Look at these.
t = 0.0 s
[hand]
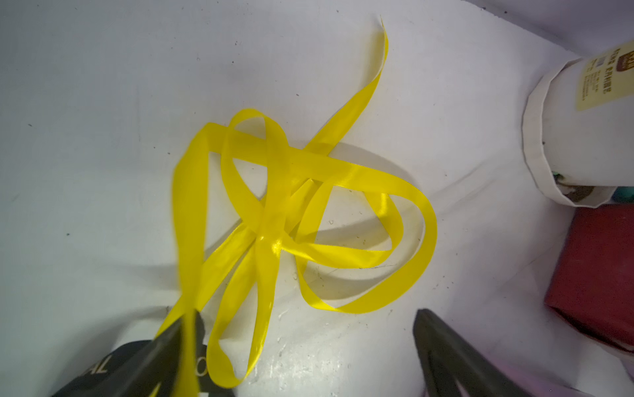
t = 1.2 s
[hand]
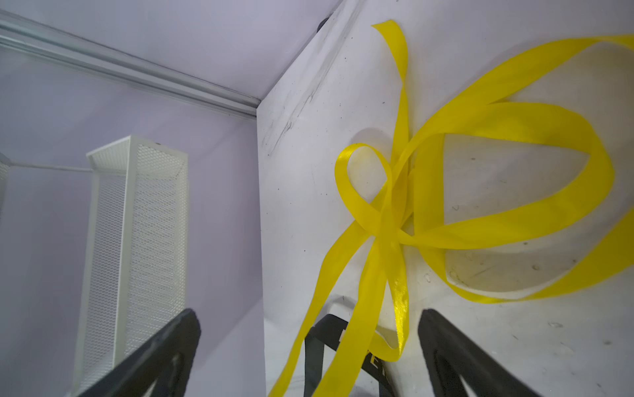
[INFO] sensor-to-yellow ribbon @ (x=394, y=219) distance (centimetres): 17.9
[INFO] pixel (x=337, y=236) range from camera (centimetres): 24.6
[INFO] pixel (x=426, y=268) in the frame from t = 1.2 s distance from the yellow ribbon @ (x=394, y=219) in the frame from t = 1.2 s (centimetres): 4.0
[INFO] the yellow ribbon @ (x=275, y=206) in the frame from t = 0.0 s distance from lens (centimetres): 18.2
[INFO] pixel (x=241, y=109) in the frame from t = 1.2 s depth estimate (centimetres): 47.1
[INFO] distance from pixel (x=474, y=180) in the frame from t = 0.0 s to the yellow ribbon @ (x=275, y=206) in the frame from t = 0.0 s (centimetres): 21.8
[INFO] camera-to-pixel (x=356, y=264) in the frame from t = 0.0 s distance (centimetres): 19.9
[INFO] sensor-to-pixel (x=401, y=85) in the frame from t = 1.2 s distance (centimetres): 19.1
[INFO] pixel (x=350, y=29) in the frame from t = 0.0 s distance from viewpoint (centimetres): 20.4
